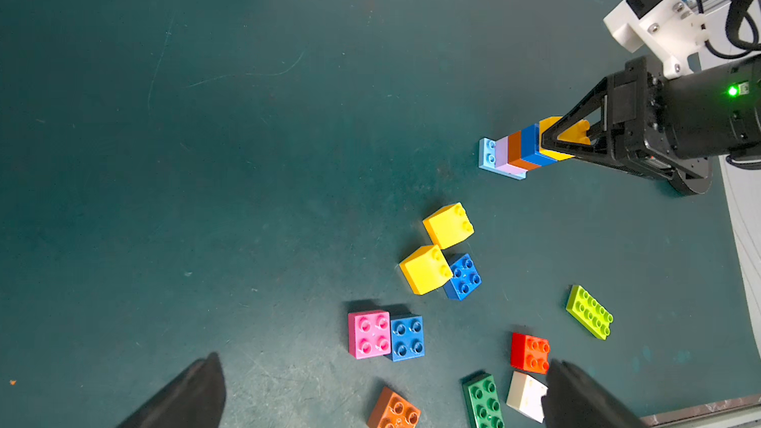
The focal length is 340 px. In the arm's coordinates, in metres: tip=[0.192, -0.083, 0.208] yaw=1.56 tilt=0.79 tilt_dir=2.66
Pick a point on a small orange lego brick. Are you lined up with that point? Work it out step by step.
Small orange lego brick: pixel (395, 417)
Where the gripper would land if it went straight down: (282, 313)
Error right in the picture ≈ 0.092 m
Error up in the picture ≈ -0.079 m
Picture right, in the arm's axes = (cos(yaw), sin(yaw)) = (cos(1.56), sin(1.56)) = (0.011, 1.000)
Picture up, in the arm's axes = (-sin(yaw), cos(yaw)) = (-1.000, 0.011)
Move = error right * picture right + error up * picture up = 0.092 * (0.011, 1.000) + (-0.079) * (-1.000, 0.011) = (0.080, 0.091) m
New position = tip + move = (0.192, -0.083) + (0.080, 0.091) = (0.272, 0.008) m
Length of the move = sqrt(0.080^2 + 0.091^2) = 0.121 m
Lined up (within 0.02 m)? 0.121 >= 0.02, so no
